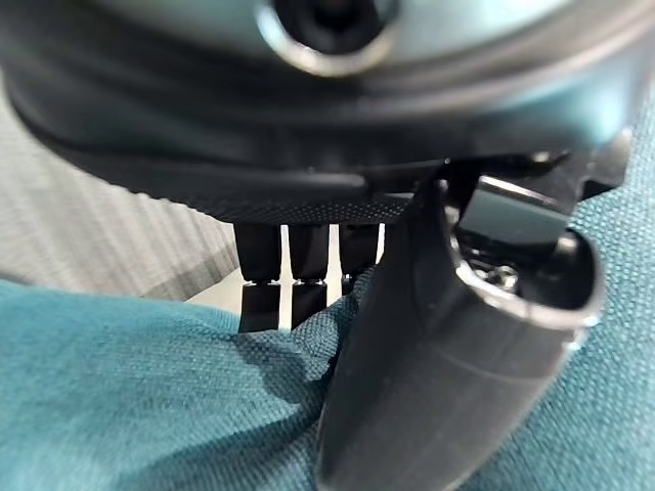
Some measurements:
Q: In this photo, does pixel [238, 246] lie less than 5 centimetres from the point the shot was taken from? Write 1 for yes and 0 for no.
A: 0
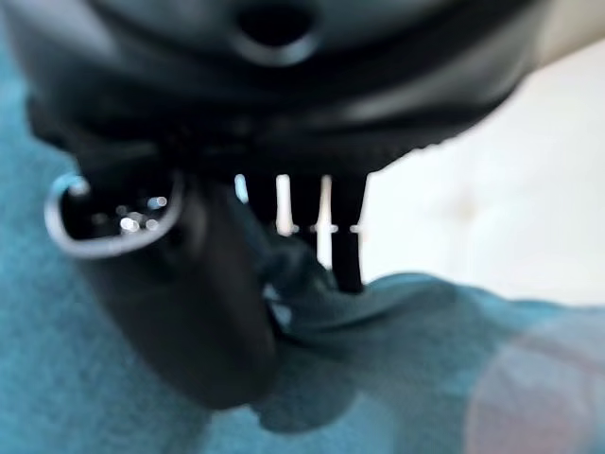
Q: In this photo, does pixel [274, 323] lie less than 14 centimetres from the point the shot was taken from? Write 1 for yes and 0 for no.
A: 1
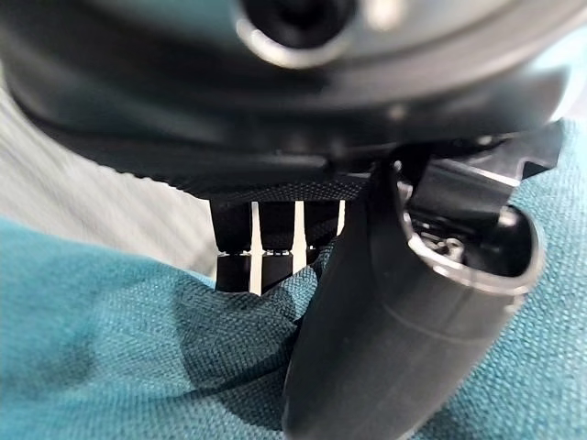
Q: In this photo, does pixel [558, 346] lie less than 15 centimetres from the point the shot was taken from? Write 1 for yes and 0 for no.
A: 1
